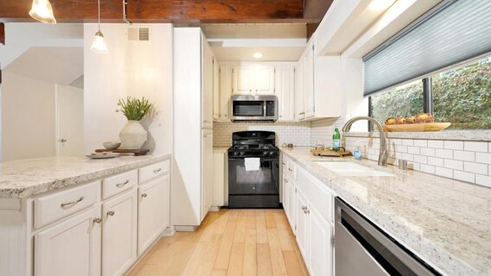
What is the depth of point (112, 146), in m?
2.094
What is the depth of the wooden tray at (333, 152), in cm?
205.9
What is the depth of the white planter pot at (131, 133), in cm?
209.4
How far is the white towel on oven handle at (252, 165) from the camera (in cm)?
299.2
